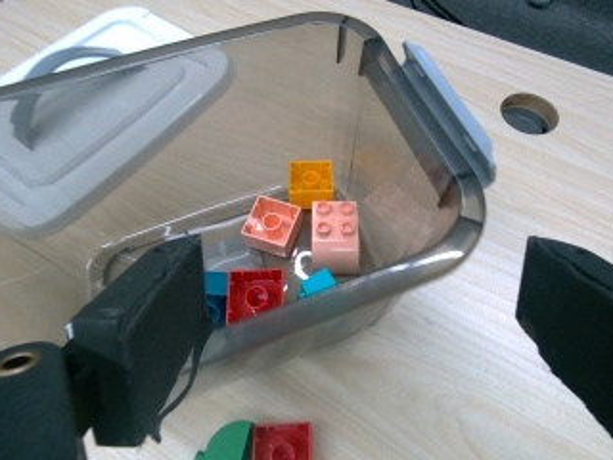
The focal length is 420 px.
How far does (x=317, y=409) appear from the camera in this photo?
0.250 metres

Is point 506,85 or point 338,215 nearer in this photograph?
point 338,215

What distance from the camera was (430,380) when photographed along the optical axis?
0.254m

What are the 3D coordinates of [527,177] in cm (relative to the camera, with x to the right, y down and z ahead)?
(17.7, -4.2, 32.3)

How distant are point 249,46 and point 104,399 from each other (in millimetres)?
202

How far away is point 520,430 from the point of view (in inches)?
9.34

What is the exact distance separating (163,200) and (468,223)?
0.728 ft

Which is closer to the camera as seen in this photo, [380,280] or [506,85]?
[380,280]

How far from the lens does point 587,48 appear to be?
131.1 cm

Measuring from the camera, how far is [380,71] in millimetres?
214

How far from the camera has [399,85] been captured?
204 millimetres

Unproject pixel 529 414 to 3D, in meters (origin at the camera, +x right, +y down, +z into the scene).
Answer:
(0.133, 0.110, 0.241)

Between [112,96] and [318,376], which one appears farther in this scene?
[318,376]

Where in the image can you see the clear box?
(418, 275)

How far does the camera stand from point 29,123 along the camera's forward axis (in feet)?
0.719

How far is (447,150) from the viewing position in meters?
0.179

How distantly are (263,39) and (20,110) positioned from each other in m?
0.128

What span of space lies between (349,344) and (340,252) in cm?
6.0
